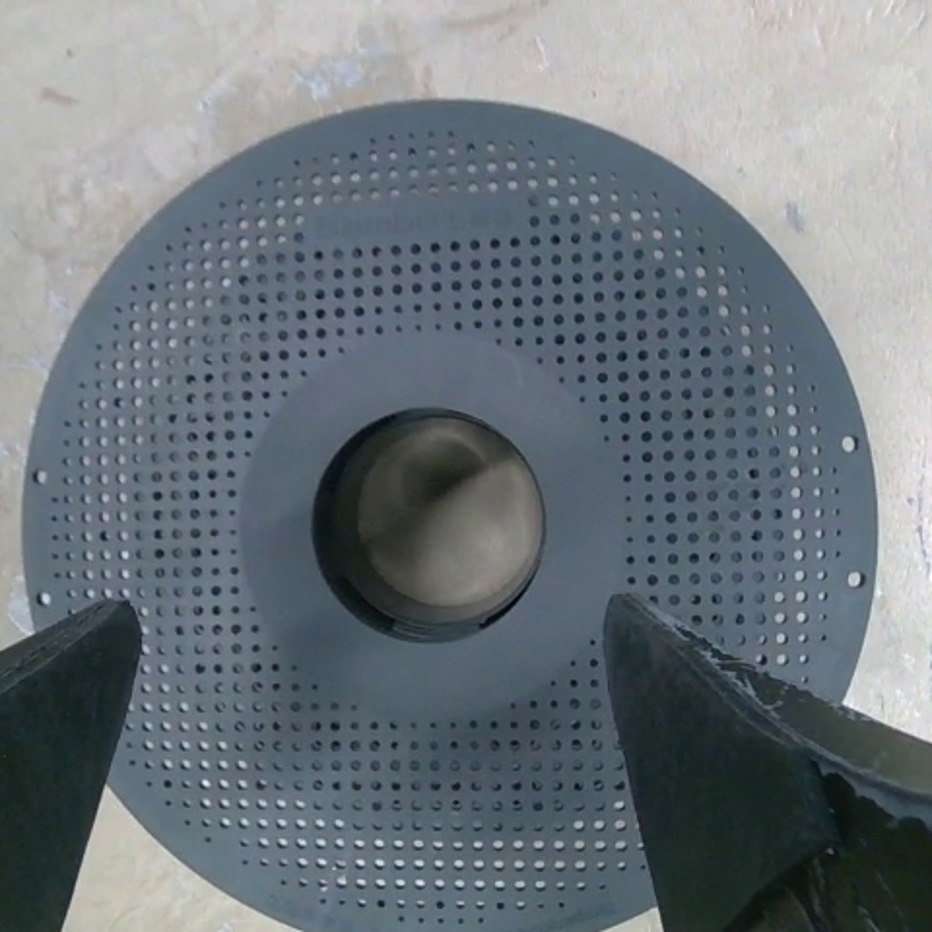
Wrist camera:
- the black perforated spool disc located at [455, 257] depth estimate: 19.3 cm
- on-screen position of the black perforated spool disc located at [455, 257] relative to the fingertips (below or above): above
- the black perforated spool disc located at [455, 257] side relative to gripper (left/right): right
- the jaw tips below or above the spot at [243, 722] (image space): above
